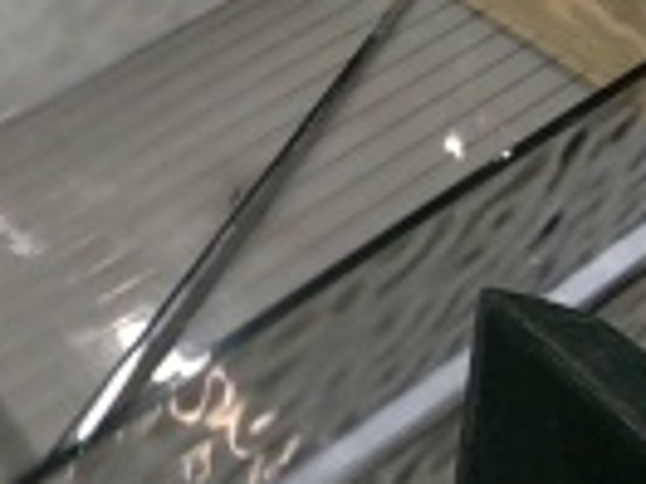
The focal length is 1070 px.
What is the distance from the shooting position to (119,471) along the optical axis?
193mm

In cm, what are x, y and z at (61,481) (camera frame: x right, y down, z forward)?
(-4.5, 4.2, 17.8)

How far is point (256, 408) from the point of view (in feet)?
0.711

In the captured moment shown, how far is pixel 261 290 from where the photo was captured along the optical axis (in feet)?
0.962

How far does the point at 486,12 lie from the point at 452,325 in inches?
5.62

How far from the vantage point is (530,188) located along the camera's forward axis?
0.244m

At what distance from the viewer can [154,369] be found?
0.276 m

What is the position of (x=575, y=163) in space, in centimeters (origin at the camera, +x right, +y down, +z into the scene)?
(5.4, -1.7, 25.2)

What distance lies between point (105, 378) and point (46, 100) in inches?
4.25

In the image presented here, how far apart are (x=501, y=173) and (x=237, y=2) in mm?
168

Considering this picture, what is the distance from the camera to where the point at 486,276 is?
25.9 centimetres

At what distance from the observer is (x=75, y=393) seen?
10.60 inches

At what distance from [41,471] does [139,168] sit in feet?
0.514

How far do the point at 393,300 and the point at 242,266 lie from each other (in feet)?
0.252

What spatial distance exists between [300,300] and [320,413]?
0.162ft

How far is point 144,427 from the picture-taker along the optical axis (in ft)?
0.616

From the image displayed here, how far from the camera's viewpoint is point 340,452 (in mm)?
262

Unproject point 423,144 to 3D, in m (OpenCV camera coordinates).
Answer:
(0.028, -0.029, 0.330)
